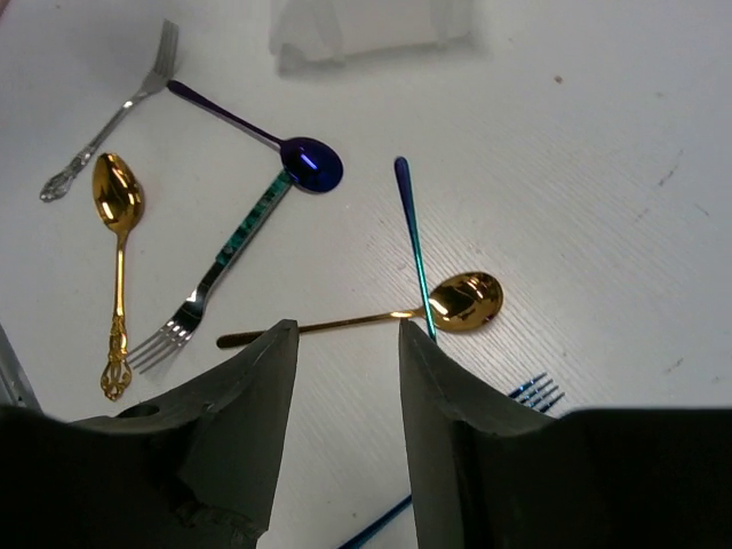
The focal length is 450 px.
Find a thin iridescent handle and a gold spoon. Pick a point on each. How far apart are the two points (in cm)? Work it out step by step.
Thin iridescent handle: at (280, 185), depth ≈ 36.0 cm
Gold spoon: at (118, 191), depth ≈ 37.2 cm
Difference in the image plane ≈ 13.9 cm
Depth difference = 37.2 - 36.0 = 1.2 cm
Distance = √(difference in the image plane² + depth difference²) = √(13.9² + 1.2²) = 14.0 cm
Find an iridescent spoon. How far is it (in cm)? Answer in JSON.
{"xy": [313, 165], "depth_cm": 35.6}
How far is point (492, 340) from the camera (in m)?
0.30
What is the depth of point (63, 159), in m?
0.42
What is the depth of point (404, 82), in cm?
37.8
